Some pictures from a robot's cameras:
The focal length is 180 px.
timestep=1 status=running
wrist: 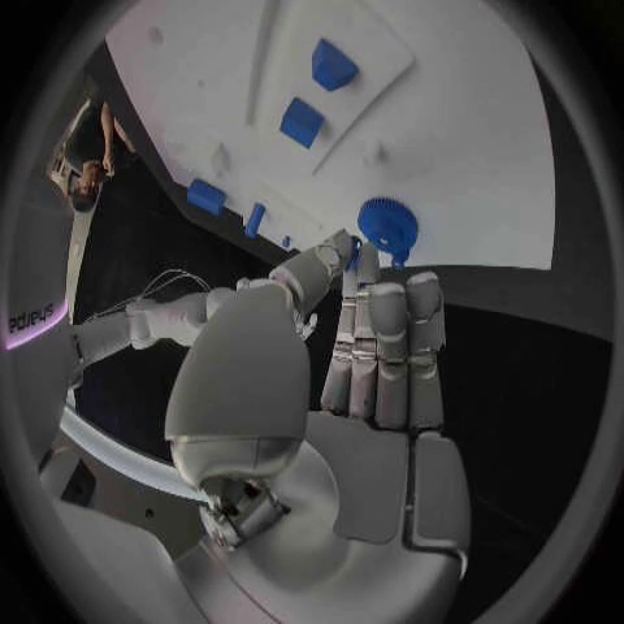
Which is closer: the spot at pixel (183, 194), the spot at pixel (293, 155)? The spot at pixel (293, 155).
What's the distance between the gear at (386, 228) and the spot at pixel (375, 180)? About 3.7 centimetres.
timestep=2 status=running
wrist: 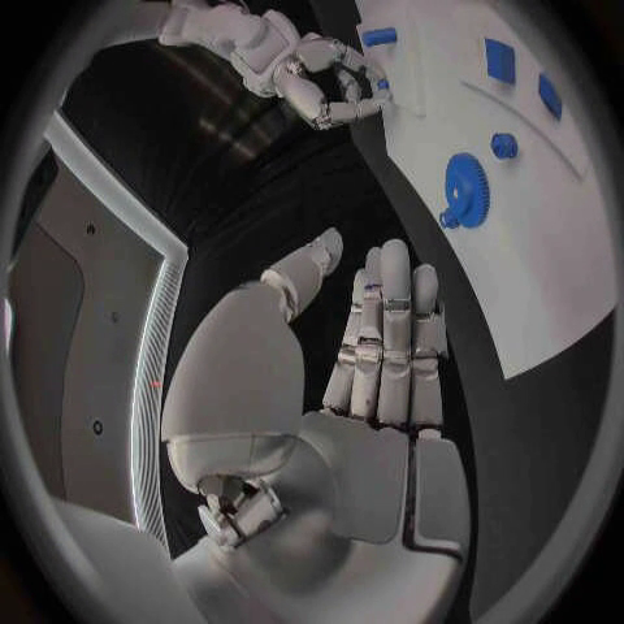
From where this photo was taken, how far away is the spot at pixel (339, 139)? About 101.4 centimetres.
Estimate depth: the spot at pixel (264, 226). About 107.8 centimetres.
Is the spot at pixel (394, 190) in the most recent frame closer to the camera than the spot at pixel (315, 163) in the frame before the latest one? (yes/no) No.
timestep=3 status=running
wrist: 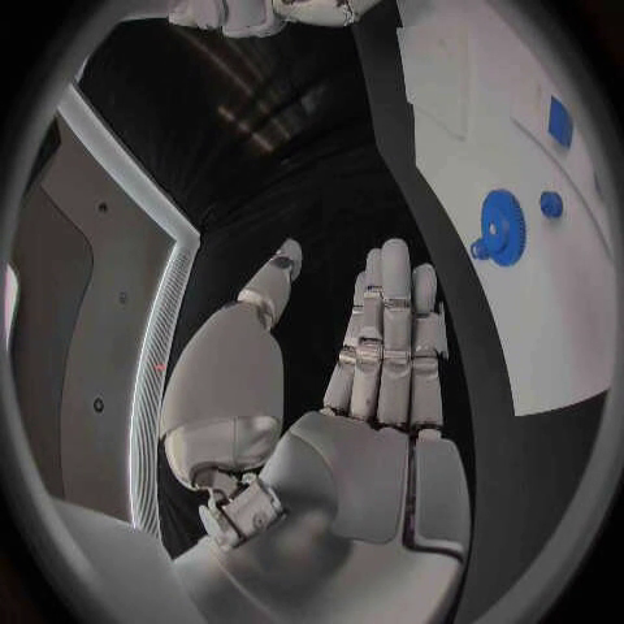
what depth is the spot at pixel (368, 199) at About 85.3 centimetres.
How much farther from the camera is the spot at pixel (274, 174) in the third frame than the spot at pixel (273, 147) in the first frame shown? 105.6 centimetres.
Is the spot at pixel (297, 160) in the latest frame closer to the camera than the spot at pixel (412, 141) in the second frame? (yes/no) No.
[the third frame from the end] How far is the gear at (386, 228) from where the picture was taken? About 14.4 centimetres.
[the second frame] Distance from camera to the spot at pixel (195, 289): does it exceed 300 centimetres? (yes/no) No.
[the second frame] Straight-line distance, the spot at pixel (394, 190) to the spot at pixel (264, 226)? About 89.8 centimetres.
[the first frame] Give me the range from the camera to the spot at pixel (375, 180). About 12.3 centimetres.
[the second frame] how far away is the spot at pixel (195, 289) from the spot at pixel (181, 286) About 32.1 centimetres.
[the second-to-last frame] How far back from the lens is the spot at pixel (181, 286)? About 138.8 centimetres.
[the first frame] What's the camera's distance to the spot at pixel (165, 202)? About 90.2 centimetres.
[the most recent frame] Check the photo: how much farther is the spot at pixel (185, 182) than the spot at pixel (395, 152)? About 65.8 centimetres.
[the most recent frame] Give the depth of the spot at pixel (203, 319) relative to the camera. About 112.7 centimetres.
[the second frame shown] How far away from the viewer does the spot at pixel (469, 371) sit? About 21.9 centimetres.
